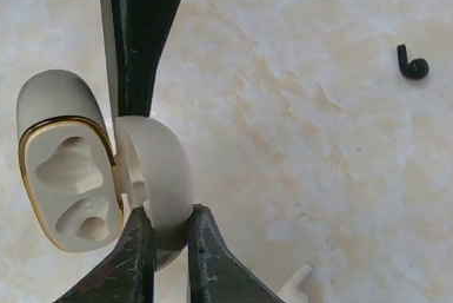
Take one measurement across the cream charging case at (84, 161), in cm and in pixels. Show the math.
Real size ≈ 4.0 cm
Opposite edges: (19, 161), (187, 161)
Apparent size = 187 − 19 = 168 px
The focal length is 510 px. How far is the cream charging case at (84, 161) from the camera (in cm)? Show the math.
Depth = focal length × real size / apparent size = 510 × 4.0 / 168 = 12.1 cm
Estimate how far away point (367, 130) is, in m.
0.354
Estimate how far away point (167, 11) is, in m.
0.113
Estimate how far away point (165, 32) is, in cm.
11.8
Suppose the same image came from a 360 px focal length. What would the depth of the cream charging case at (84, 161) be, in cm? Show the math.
Depth = focal length × real size / apparent size = 360 × 4.0 / 168 = 8.6 cm
